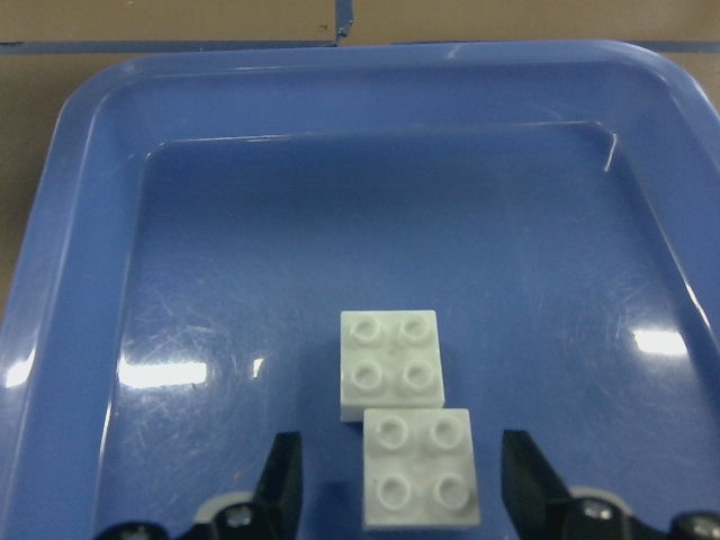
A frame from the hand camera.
The end effector reaches the white block @ (x=390, y=370) with its fingertips after moving 0.3 centimetres to the left, 2.7 centimetres up and 0.6 centimetres forward.
Distance from the claw tips to the tray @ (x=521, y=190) is estimated at 12.9 centimetres.
